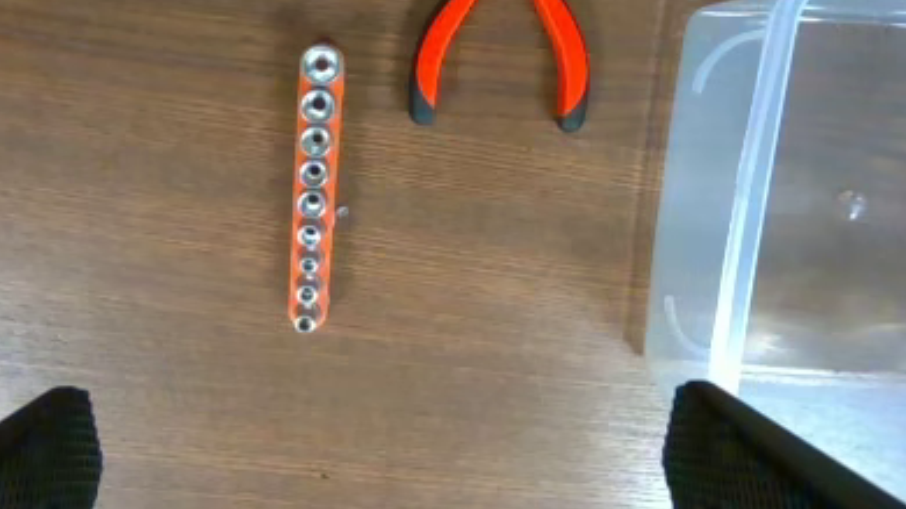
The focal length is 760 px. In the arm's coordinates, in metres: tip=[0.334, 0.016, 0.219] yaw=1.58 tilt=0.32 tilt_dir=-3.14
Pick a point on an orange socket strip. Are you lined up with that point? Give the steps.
Orange socket strip: pixel (321, 70)
Spot straight below the gripper: (383, 161)
Gap right in the picture ≈ -0.026 m
Gap up in the picture ≈ 0.039 m
Picture right, in the arm's axes = (cos(yaw), sin(yaw)) = (cos(1.58), sin(1.58)) = (-0.009, 1.000)
Picture up, in the arm's axes = (-sin(yaw), cos(yaw)) = (-1.000, -0.009)
Move = gap right × picture right + gap up × picture up = -0.026 × (-0.009, 1.000) + 0.039 × (-1.000, -0.009) = (-0.039, -0.026) m
Target = tip + move = (0.334, 0.016) + (-0.039, -0.026) = (0.295, -0.010) m
Length of the move = √((-0.039)² + (-0.026)²) = 0.047 m
Lined up (within 0.02 m)? 0.047 ≥ 0.02, so no
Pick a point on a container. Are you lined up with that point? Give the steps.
Container: pixel (888, 284)
Spot straight below the gripper: (383, 161)
Gap right in the picture ≈ 0.227 m
Gap up in the picture ≈ -0.053 m
Picture right, in the arm's axes = (cos(yaw), sin(yaw)) = (cos(1.58), sin(1.58)) = (-0.009, 1.000)
Picture up, in the arm's axes = (-sin(yaw), cos(yaw)) = (-1.000, -0.009)
Move = gap right × picture right + gap up × picture up = 0.227 × (-0.009, 1.000) + (-0.053) × (-1.000, -0.009) = (0.051, 0.227) m
Target = tip + move = (0.334, 0.016) + (0.051, 0.227) = (0.385, 0.243) m
Length of the move = √(0.051² + 0.227²) = 0.233 m
Lined up (within 0.02 m)? 0.233 ≥ 0.02, so no
